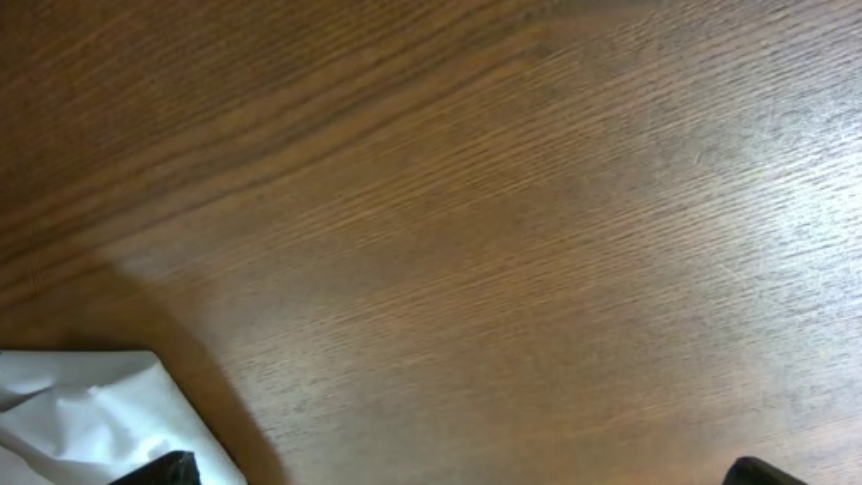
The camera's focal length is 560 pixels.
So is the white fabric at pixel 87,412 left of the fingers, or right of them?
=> left
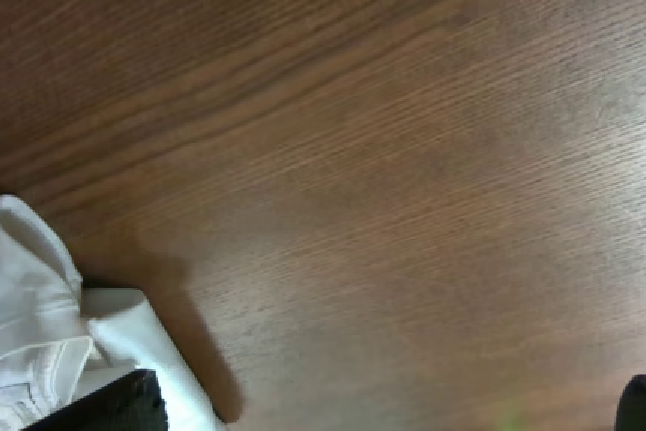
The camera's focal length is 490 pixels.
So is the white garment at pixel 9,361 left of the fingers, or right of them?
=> left
